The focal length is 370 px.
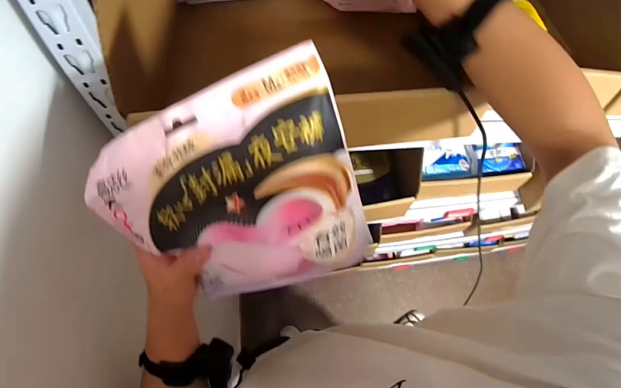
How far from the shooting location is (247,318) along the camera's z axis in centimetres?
155.0

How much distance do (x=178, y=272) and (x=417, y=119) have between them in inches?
11.37

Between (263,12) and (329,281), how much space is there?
1.241 m

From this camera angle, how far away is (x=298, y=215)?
0.281 metres

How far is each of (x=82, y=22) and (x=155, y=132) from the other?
0.128m

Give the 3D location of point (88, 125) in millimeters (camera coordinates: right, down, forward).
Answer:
(-251, -73, 352)

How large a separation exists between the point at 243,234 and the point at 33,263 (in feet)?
0.867

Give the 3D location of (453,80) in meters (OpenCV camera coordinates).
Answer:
(0.136, -0.104, 0.312)

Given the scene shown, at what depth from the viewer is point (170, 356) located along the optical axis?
0.358 metres

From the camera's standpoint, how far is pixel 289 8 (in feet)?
1.734

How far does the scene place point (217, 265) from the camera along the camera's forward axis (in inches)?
12.23

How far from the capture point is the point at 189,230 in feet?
0.884

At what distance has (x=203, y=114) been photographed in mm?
239

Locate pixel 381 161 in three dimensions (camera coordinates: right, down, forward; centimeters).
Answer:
(15.3, -6.8, 77.8)

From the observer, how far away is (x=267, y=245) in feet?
0.961

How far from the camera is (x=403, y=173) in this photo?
70.6cm
